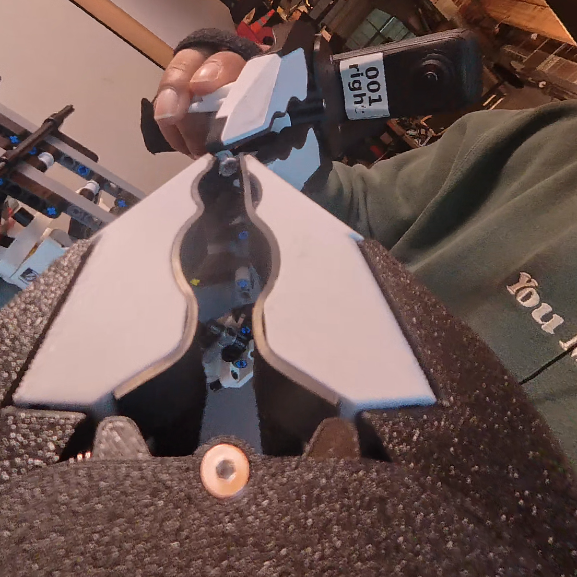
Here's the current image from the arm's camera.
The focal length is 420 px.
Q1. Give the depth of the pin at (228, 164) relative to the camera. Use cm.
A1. 13.8 cm, roughly.

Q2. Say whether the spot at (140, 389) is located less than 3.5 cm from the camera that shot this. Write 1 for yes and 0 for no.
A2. 0

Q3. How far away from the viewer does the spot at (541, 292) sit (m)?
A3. Approximately 0.290 m.

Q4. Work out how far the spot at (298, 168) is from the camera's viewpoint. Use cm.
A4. Close to 19.9 cm.

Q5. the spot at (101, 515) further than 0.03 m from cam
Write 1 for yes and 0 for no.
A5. 1

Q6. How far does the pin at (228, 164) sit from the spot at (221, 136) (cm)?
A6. approx 1.2 cm

